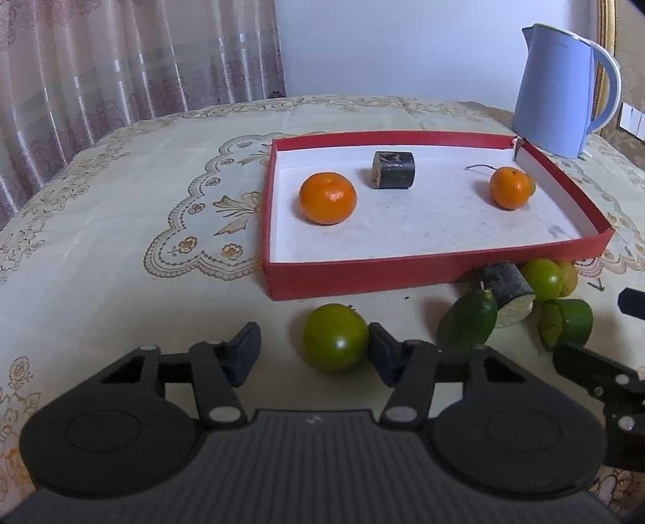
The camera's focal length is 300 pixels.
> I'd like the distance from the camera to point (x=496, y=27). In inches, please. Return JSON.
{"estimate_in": 27.4}
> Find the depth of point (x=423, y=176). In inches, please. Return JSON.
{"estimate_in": 11.2}
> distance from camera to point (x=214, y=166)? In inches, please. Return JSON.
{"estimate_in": 13.3}
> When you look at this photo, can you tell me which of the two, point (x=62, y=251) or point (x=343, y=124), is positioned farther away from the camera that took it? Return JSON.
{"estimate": "point (x=343, y=124)"}
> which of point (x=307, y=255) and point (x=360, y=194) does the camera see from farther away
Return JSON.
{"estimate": "point (x=360, y=194)"}
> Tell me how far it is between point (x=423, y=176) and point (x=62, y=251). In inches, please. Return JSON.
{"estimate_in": 15.5}
